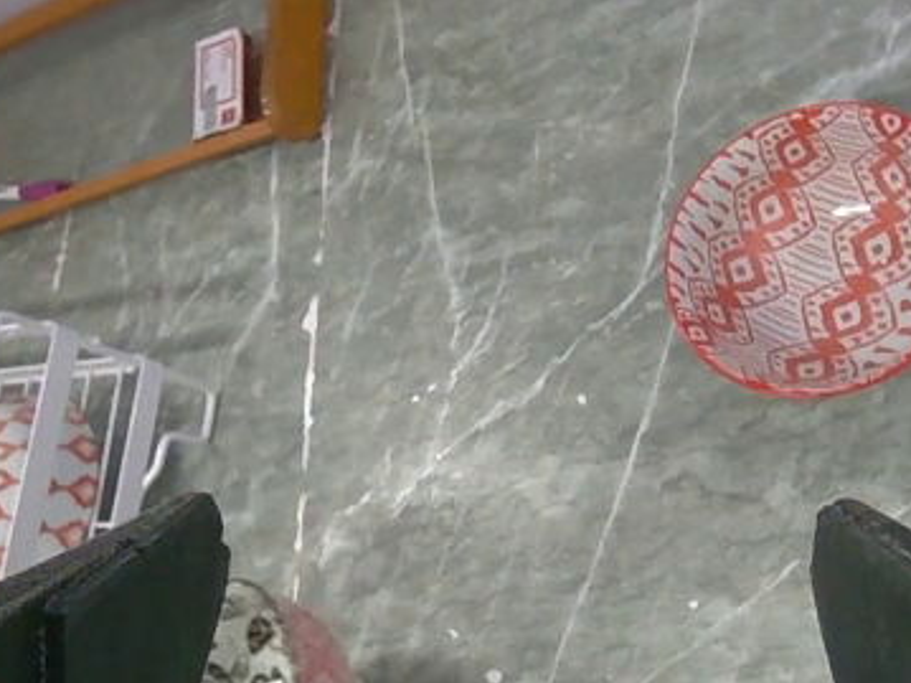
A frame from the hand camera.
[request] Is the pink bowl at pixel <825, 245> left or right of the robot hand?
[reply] Right, I think.
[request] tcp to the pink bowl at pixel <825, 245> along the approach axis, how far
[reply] The pink bowl at pixel <825, 245> is 23.5cm ahead.
